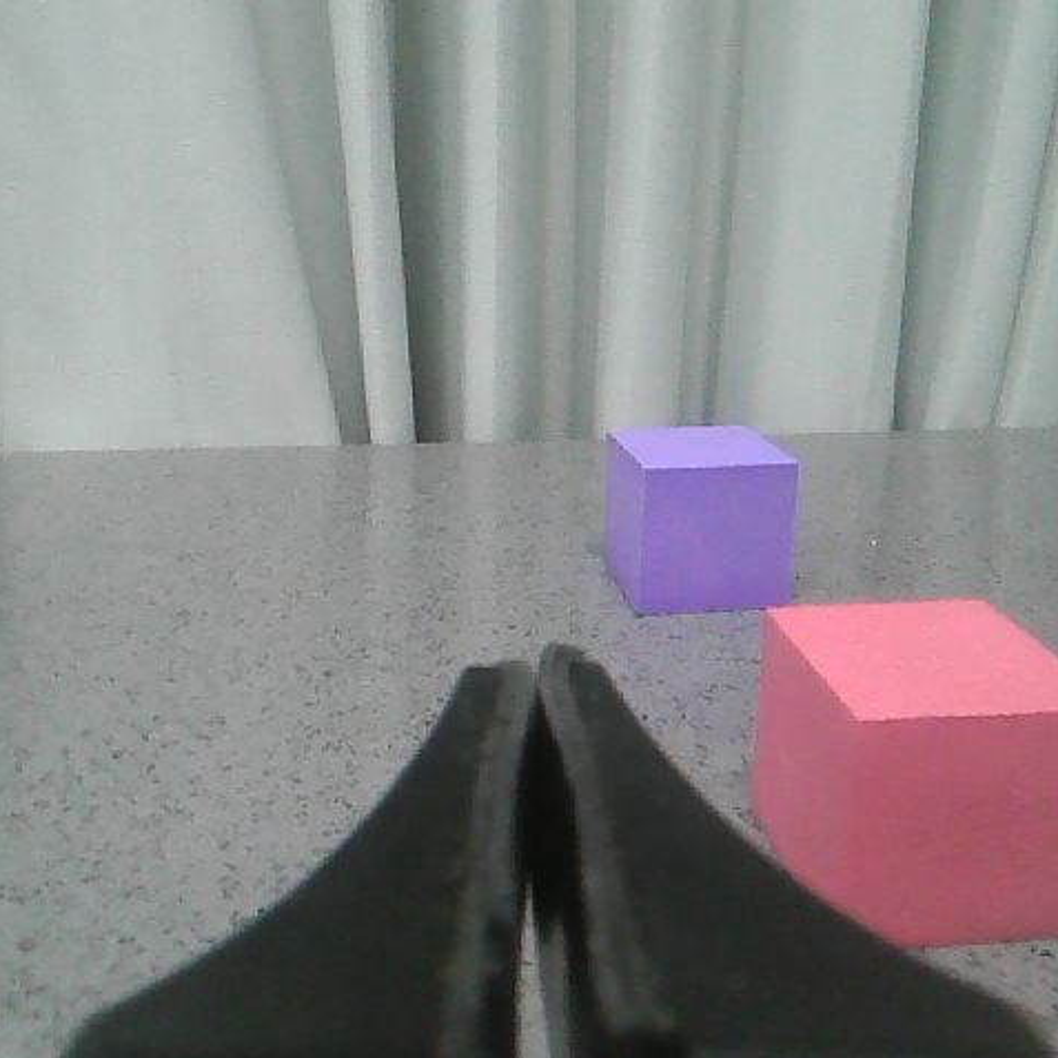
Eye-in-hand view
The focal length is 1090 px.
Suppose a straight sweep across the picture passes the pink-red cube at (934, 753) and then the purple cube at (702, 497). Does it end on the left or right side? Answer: Left.
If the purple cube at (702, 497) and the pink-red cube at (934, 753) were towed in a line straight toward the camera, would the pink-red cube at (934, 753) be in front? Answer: Yes.
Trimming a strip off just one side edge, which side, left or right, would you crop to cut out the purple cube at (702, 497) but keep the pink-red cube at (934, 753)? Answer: Left.
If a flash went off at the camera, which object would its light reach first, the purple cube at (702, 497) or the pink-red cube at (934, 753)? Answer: The pink-red cube.
